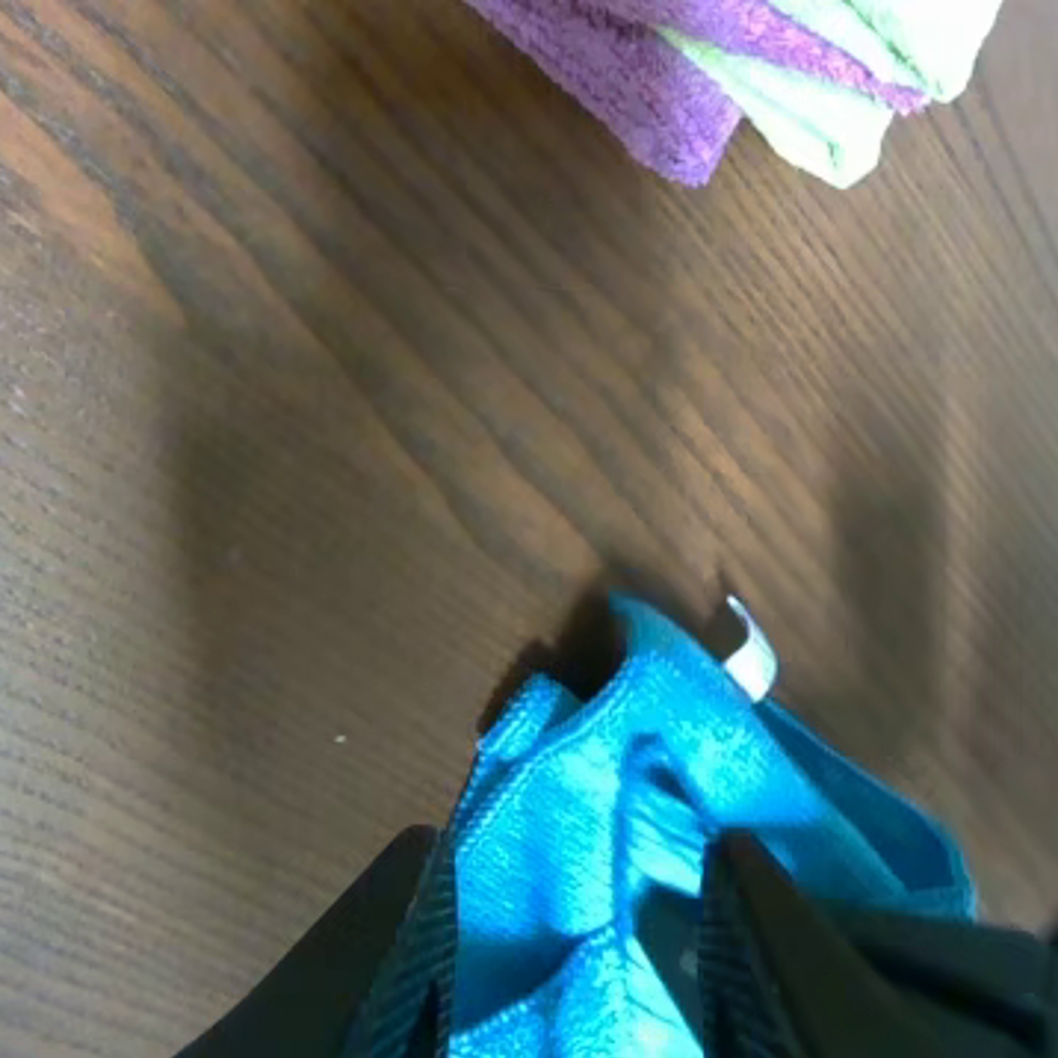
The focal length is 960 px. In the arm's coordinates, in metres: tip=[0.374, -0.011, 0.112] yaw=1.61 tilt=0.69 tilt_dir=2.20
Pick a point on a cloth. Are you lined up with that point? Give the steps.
Cloth: pixel (616, 778)
Spot straight below the gripper: (221, 650)
Gap right in the image ≈ 0.081 m
Gap up in the image ≈ -0.034 m
Image right, in the arm's axes = (cos(yaw), sin(yaw)) = (cos(1.61), sin(1.61)) = (-0.039, 0.999)
Image up, in the arm's axes = (-sin(yaw), cos(yaw)) = (-0.999, -0.039)
Move = gap right × image right + gap up × image up = 0.081 × (-0.039, 0.999) + (-0.034) × (-0.999, -0.039) = (0.031, 0.082) m
Target = tip + move = (0.374, -0.011) + (0.031, 0.082) = (0.405, 0.071) m
Distance to move = √(0.031² + 0.082²) = 0.088 m
Lined up (within 0.02 m)? 0.088 ≥ 0.02, so no
